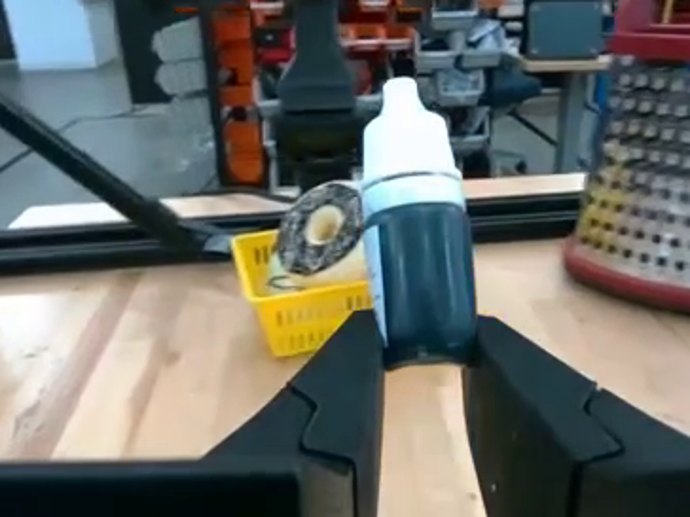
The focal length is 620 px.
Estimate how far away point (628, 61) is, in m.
0.450
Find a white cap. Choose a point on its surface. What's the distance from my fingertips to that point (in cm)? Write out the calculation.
Where the fingertips would meet: pixel (418, 333), depth ≈ 10.9 cm
White cap: pixel (408, 148), depth ≈ 10.6 cm
Ahead = object depth − fingertip depth = 10.6 − 10.9 = -0.3 cm
Right of the fingertips ≈ -0.2 cm
Down from the fingertips ≈ -3.2 cm
Total distance = √(ahead² + right² + down²) = √((-0.3)² + (-0.2)² + (-3.2)²) = 3.2 cm
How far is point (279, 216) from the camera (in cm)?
63.3
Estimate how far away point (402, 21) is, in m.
2.082
